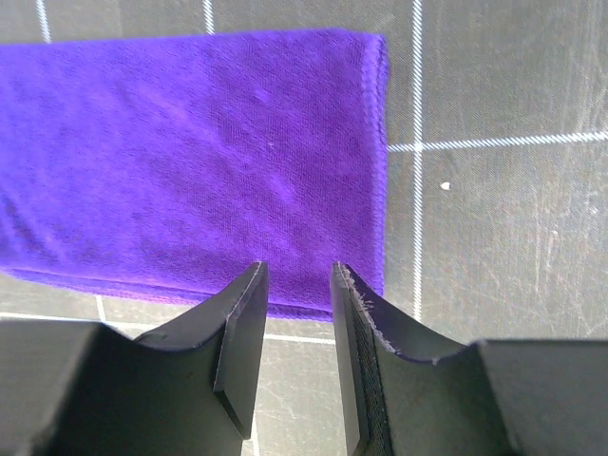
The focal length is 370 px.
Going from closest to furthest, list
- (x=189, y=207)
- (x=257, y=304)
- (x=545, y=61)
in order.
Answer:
(x=257, y=304), (x=545, y=61), (x=189, y=207)

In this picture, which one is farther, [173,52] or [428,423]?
[173,52]

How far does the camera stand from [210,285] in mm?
220

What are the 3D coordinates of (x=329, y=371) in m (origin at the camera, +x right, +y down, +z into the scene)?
(0.014, 0.087, 0.222)

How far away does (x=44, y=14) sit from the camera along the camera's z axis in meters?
0.219

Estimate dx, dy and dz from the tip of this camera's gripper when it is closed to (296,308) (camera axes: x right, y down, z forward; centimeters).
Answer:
(-0.2, 2.7, 5.8)

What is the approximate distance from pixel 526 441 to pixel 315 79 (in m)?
0.180

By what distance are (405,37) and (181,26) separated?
11.7 cm

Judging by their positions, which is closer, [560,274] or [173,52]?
[560,274]

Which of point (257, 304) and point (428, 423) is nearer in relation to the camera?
point (428, 423)

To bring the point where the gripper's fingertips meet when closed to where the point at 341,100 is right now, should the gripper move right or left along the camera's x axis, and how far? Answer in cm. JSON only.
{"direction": "right", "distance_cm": 2.0}

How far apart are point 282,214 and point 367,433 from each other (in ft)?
0.452

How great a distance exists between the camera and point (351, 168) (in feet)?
0.614

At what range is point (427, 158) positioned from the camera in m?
0.180

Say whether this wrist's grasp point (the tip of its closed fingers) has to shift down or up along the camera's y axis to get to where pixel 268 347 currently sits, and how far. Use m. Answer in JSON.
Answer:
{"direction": "down", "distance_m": 0.056}

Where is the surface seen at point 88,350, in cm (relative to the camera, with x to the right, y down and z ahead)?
(-2.0, 1.1, 3.4)

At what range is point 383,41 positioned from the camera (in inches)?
6.82

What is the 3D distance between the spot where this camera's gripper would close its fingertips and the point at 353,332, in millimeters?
58

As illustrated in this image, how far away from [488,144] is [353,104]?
66 millimetres

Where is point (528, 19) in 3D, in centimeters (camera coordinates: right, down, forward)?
(9.5, -8.9, 15.7)

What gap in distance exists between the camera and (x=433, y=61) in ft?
0.557

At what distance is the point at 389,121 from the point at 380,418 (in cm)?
14.7

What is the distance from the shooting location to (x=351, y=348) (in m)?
0.095

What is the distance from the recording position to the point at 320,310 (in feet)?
0.669

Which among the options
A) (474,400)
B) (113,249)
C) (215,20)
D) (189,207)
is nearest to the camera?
(474,400)

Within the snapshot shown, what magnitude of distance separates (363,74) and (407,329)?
0.136 metres

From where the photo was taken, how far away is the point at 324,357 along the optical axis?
221 mm
